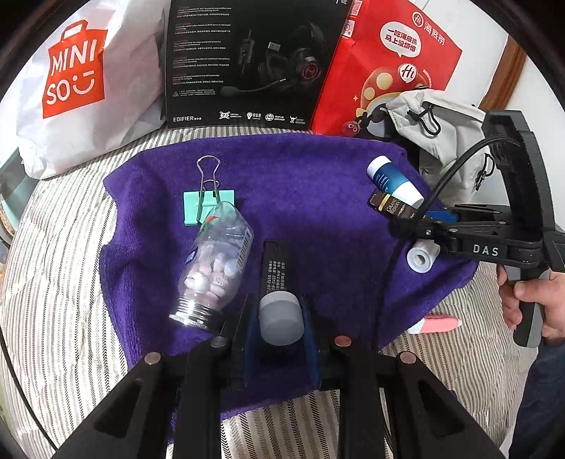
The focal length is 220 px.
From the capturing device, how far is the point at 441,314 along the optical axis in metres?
0.173

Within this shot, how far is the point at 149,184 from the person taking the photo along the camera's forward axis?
5.85 inches

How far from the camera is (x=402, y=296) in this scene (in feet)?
0.555

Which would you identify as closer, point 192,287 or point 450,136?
point 192,287

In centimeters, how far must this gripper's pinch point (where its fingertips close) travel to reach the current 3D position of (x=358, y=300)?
7.0

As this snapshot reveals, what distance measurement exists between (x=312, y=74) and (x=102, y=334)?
0.353 m

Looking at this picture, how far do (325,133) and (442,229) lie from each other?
0.750 feet

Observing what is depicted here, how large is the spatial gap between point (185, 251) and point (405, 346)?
0.197 metres

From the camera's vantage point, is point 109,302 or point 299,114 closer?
point 109,302

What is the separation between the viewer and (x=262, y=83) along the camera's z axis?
0.723 feet

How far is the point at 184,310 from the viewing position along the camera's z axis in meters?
0.104

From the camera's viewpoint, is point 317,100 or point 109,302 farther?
point 317,100

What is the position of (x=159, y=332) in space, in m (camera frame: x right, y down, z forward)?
(-0.068, 0.049, 0.102)

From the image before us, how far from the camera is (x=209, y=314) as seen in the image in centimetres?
10.9

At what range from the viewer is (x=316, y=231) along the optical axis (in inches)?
7.41

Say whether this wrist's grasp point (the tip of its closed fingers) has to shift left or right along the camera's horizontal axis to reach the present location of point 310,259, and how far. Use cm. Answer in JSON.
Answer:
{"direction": "right", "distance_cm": 2.5}

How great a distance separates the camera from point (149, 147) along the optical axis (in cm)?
21.6

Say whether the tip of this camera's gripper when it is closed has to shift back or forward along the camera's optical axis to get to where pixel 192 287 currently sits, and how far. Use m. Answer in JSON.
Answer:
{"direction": "back", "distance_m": 0.020}

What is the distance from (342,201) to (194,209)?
0.480 feet

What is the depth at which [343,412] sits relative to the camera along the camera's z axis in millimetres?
48

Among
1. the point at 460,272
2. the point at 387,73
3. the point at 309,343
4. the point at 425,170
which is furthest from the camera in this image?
the point at 425,170

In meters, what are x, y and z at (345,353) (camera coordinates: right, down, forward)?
(0.024, 0.040, 0.070)

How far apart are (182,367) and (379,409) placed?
0.231 feet

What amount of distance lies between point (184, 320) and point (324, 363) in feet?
0.240

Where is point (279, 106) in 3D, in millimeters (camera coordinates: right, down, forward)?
(0, -191, 254)

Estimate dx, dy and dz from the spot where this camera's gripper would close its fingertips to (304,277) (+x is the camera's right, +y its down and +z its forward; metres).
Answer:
(0.019, -0.010, 0.031)

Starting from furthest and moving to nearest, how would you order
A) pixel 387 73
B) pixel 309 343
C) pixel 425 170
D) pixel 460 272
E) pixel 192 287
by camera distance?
pixel 425 170 > pixel 387 73 > pixel 460 272 > pixel 192 287 > pixel 309 343
